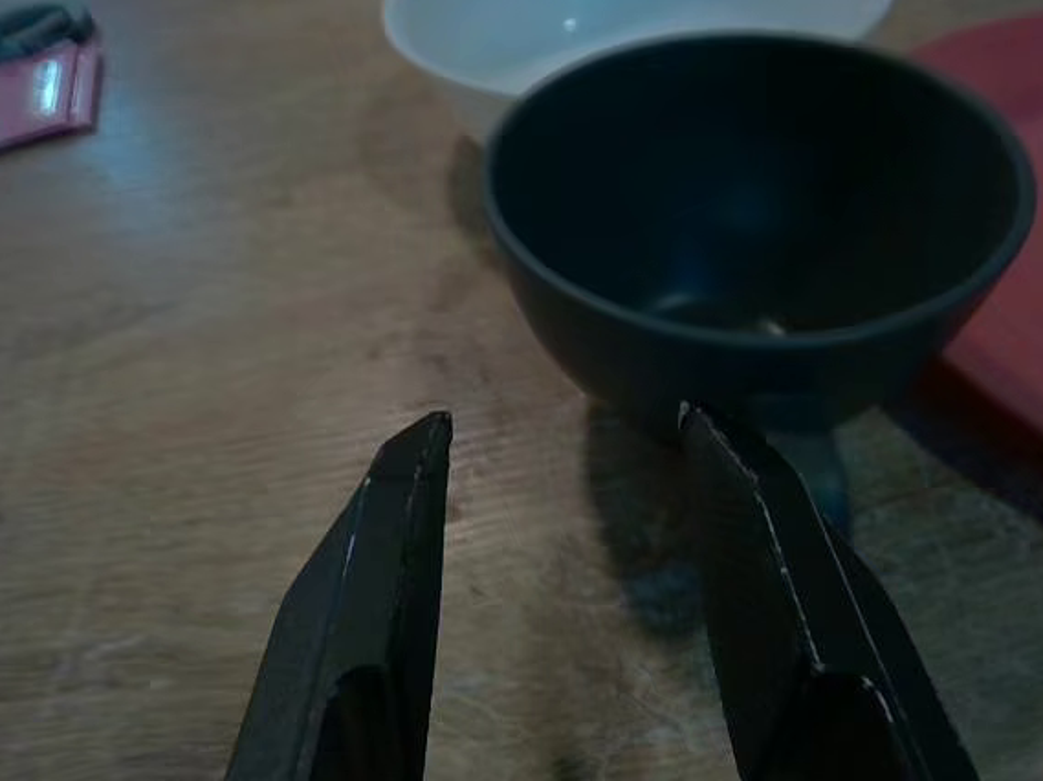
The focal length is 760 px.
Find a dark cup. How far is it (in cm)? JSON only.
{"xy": [748, 226], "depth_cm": 17.6}
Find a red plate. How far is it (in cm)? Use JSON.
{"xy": [1021, 351], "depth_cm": 15.9}
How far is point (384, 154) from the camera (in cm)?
26.6
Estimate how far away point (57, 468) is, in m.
0.185
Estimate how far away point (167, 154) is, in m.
0.287
